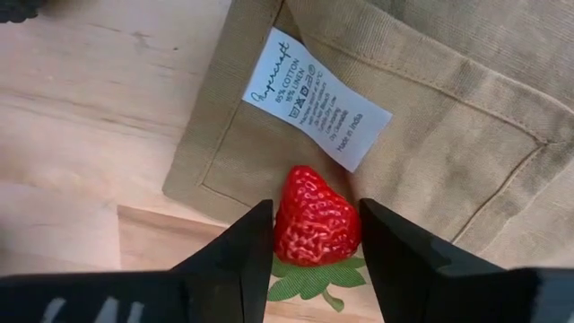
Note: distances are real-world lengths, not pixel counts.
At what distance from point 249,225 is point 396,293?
4.3 centimetres

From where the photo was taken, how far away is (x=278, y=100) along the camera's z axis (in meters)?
0.097

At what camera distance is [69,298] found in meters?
0.036

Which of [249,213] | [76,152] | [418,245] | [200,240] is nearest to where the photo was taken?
[418,245]

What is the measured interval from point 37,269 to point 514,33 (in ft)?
0.738

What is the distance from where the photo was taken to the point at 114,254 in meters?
0.141

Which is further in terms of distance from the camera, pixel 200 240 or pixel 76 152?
pixel 200 240

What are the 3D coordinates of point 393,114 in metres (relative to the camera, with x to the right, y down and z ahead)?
(0.034, -0.016, 0.097)

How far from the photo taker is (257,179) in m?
0.115

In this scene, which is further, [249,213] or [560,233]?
[560,233]

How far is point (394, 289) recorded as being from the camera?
7.7 centimetres

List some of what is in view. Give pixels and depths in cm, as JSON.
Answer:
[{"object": "white care label", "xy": [316, 99], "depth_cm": 9.2}, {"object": "red strawberry", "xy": [316, 222], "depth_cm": 9.1}]

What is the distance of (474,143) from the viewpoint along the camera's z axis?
0.330 feet

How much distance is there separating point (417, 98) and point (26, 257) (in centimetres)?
19.4

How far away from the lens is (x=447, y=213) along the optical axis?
0.398ft

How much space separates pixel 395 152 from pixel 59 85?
11.9 centimetres

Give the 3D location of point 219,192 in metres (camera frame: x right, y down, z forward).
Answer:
(-0.030, 0.012, 0.119)

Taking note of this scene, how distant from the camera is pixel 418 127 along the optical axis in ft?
0.326
